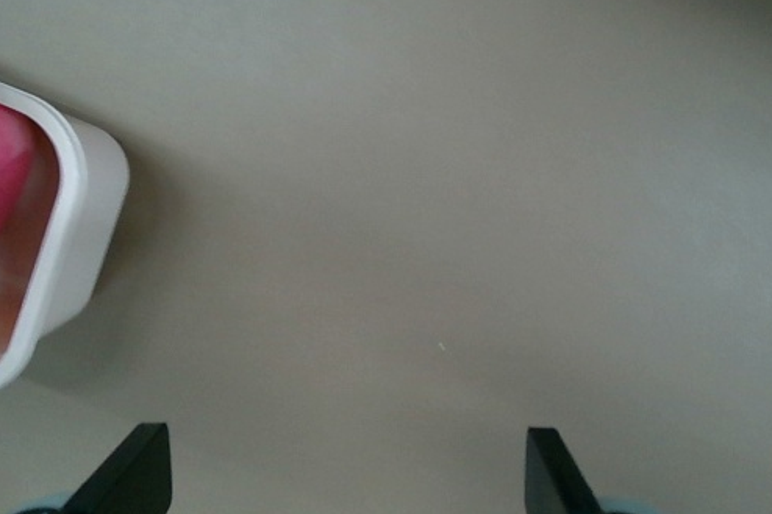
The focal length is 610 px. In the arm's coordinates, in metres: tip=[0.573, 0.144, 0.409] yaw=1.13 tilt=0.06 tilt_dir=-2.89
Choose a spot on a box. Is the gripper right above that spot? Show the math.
Box: pixel (75, 238)
Where the gripper would land: (395, 254)
Gap right in the picture ≈ -0.242 m
Gap up in the picture ≈ 0.028 m
Picture right, in the arm's axes = (cos(yaw), sin(yaw)) = (cos(1.13), sin(1.13)) = (0.427, 0.904)
Picture up, in the arm's axes = (-sin(yaw), cos(yaw)) = (-0.904, 0.427)
Move = gap right × picture right + gap up × picture up = -0.242 × (0.427, 0.904) + 0.028 × (-0.904, 0.427) = (-0.129, -0.207) m
New position = tip + move = (0.573, 0.144) + (-0.129, -0.207) = (0.444, -0.063) m
Distance to move = √((-0.129)² + (-0.207)²) = 0.244 m
Lined up (within 0.02 m)? 0.244 ≥ 0.02, so no
